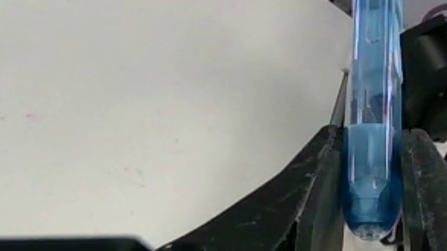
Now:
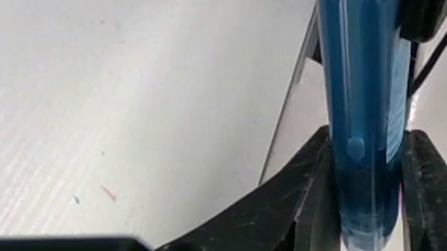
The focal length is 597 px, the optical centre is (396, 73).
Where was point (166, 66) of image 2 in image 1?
[182, 206]
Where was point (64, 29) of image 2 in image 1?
[92, 174]
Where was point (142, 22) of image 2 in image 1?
[161, 168]
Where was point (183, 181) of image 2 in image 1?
out of view
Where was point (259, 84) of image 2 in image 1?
hidden
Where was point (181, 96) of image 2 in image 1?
hidden
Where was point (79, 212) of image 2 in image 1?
out of view
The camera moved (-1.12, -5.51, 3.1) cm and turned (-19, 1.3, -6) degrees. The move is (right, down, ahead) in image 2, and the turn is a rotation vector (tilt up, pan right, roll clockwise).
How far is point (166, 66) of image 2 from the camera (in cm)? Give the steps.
In image 1: (182, 206)
Lens distortion: small
With the camera's turn undone = (182, 206) rotated by (19, -1.3, 6) degrees = (167, -18)
Disparity in y = -18 - 66 = -84 px
Pixels from centre = -18 - 73 = -91 px
Depth = (focal length × move down - pixels from centre × move ahead) / disparity = (597 × (-5.51) - (-91) × 3.1) / (-84) = (-3289.47 - (-282.1)) / (-84) = -3007.37 / (-84) = 35.8 cm
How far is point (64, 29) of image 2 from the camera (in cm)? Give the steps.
In image 1: (92, 174)
Lens distortion: small
With the camera's turn undone = (92, 174) rotated by (19, -1.3, 6) degrees = (74, -59)
Disparity in y = -59 - 29 = -88 px
Pixels from centre = -59 - 73 = -132 px
Depth = (focal length × move down - pixels from centre × move ahead) / disparity = (597 × (-5.51) - (-132) × 3.1) / (-88) = (-3289.47 - (-409.2)) / (-88) = -2880.27 / (-88) = 32.7 cm
